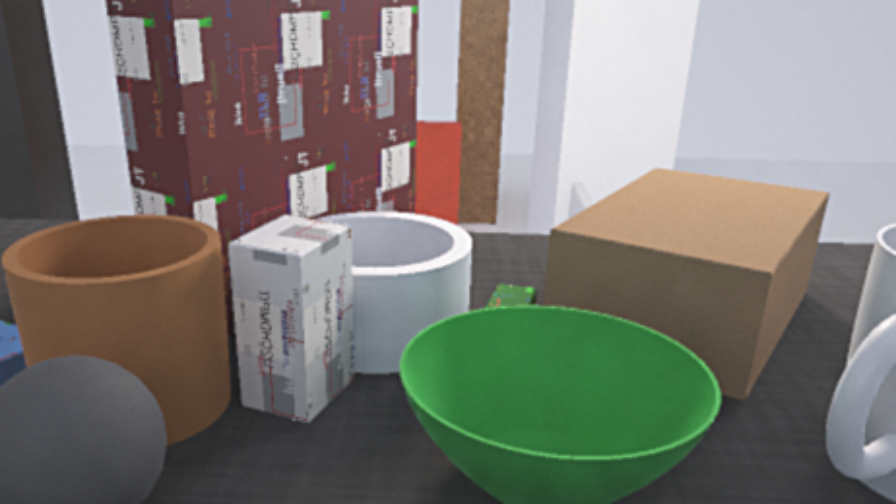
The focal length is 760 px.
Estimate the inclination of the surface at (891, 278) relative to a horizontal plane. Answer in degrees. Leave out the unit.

90

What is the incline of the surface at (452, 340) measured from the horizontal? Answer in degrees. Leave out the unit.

67

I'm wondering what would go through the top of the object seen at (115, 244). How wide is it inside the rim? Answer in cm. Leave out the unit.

6.9

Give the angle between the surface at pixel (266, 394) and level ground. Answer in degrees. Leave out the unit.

90

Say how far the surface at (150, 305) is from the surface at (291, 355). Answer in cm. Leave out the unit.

5.8

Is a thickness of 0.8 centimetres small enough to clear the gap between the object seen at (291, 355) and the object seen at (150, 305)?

nope

